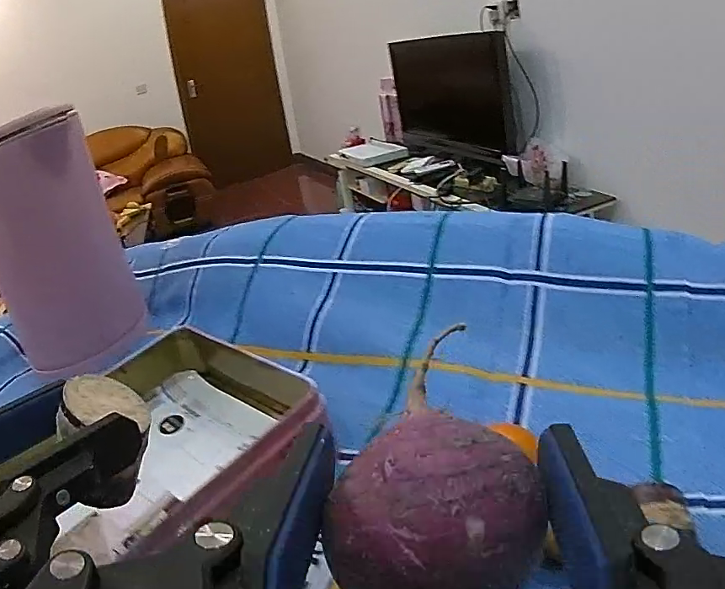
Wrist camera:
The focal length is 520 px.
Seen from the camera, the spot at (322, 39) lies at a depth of 318 centimeters.
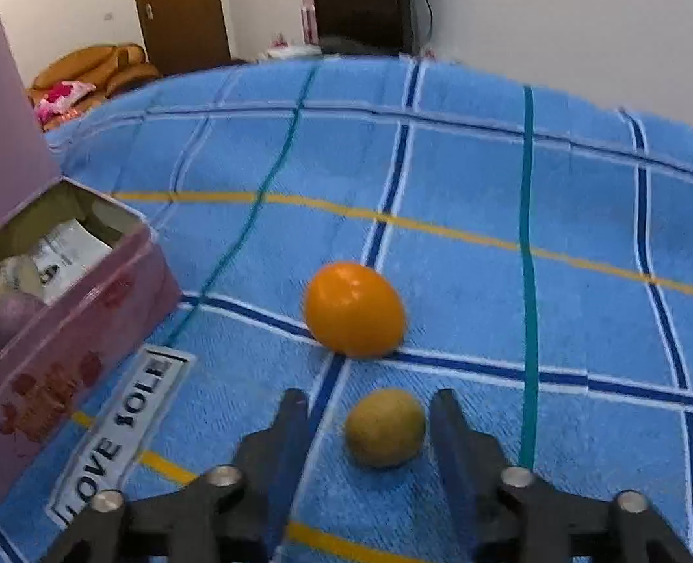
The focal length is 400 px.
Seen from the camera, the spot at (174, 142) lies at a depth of 28 centimeters.
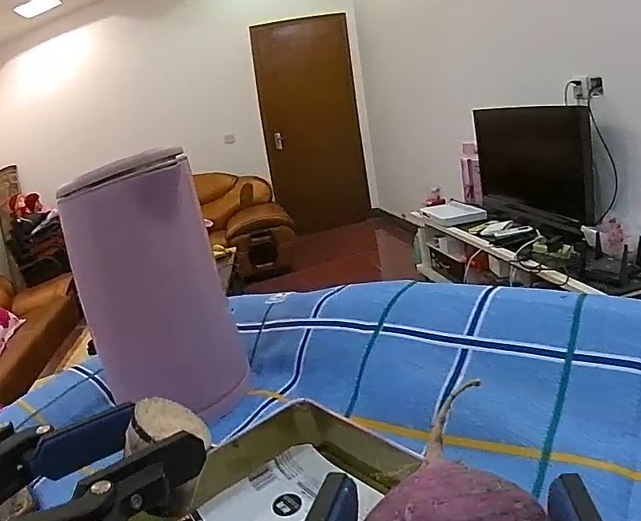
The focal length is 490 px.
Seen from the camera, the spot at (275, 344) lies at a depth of 47 centimeters.
